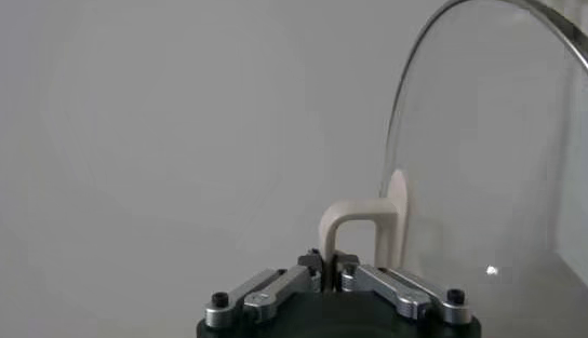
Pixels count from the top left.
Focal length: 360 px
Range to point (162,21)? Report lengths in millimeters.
635 millimeters

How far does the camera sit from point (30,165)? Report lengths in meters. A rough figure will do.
0.76 meters

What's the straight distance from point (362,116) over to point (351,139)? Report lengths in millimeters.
45 millimeters

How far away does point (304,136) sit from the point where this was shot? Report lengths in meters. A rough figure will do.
0.64 meters

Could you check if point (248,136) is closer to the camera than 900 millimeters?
yep

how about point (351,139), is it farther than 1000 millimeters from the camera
nope

